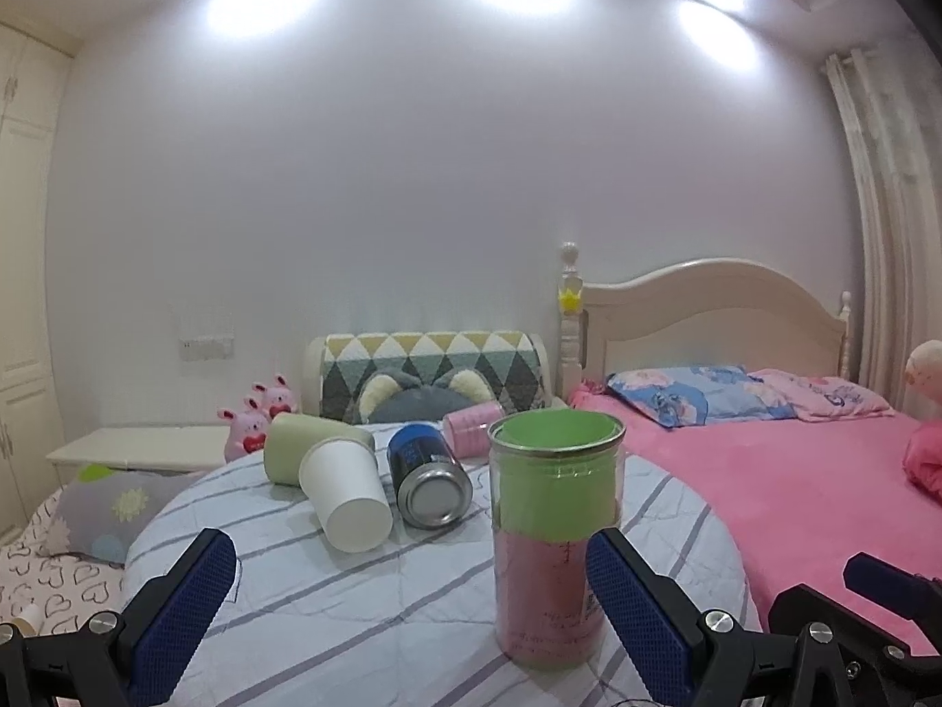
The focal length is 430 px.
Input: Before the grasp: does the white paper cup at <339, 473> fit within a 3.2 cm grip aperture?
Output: no
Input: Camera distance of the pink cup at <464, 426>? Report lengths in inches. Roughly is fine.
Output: Roughly 20 in.
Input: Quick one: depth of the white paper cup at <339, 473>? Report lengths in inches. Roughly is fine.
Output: That's 13 in.
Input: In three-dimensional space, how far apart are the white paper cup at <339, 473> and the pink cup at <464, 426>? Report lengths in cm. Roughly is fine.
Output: Roughly 21 cm in a straight line.
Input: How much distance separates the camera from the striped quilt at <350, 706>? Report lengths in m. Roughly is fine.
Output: Somewhere near 0.17 m.
